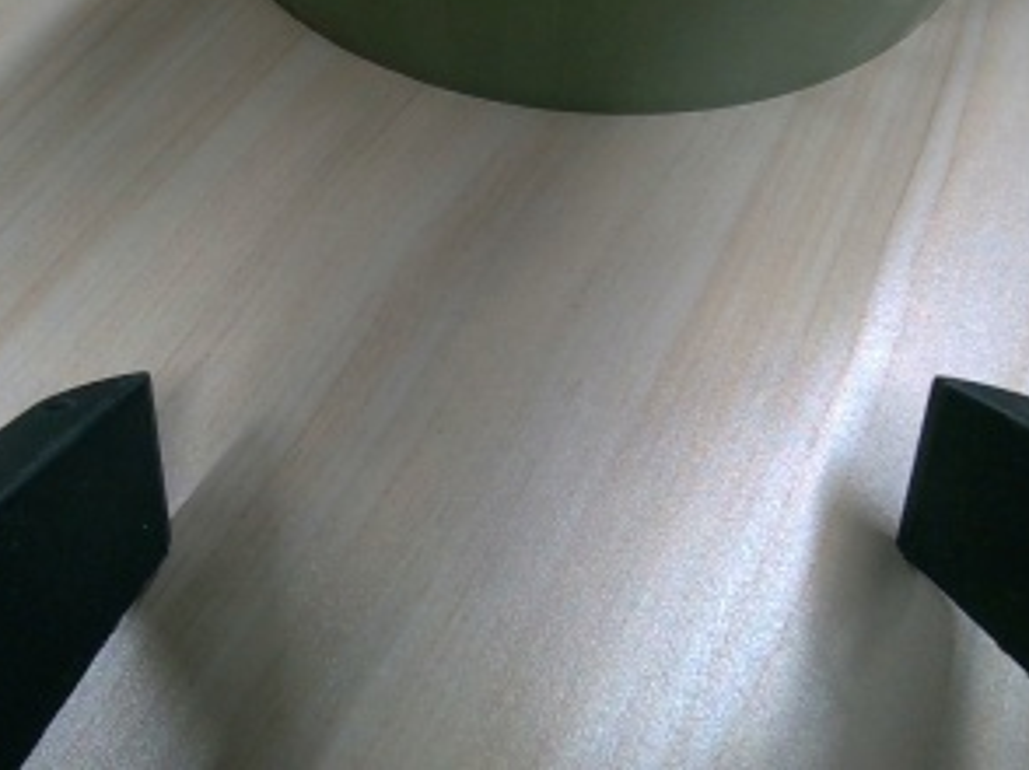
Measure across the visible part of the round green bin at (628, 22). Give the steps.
Physical size ≈ 10.5 cm
Opposite edges: (306, 21), (918, 21)
Apparent size = 918 − 306 = 612 px
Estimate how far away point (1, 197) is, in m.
0.121
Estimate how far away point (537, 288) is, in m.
0.114
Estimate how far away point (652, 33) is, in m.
0.111
